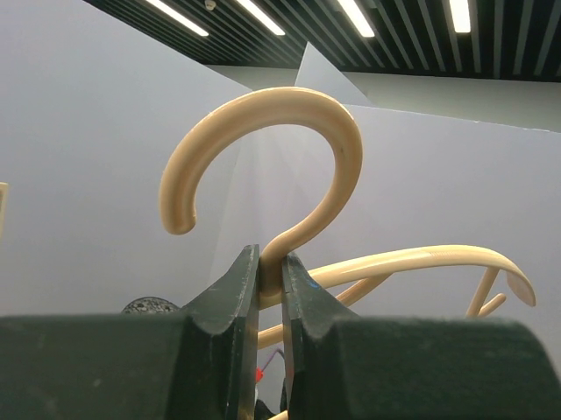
The camera's distance to point <512, 101> comes out to 2.99 m.
The camera's distance to point <368, 164> comes out to 0.89 m.
The camera's distance to point <420, 94> comes out to 3.42 m.
